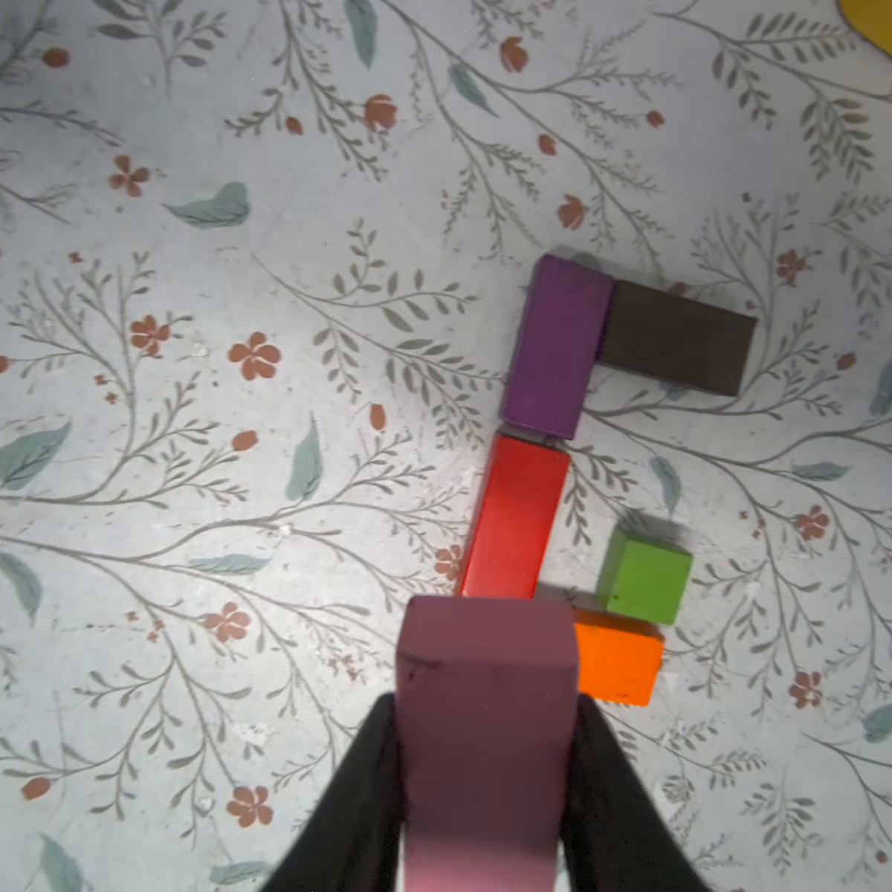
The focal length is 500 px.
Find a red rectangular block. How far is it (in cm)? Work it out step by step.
Location: (516, 519)
Edges: (476, 512), (551, 532)
Size in the image = √((551 - 476)² + (532 - 512)²) = 78 px
Physical size ≈ 3.0 cm
Distance from the camera = focal length × physical size / size in the image = 500 × 3.0 / 78 = 19.2 cm
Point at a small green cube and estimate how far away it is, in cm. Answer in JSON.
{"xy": [642, 573], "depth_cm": 20.2}
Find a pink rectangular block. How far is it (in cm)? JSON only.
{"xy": [485, 664], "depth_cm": 7.6}
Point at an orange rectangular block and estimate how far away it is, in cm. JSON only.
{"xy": [617, 661], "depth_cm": 20.5}
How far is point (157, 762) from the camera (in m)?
0.194
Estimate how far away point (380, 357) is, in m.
0.191
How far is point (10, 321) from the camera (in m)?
0.171
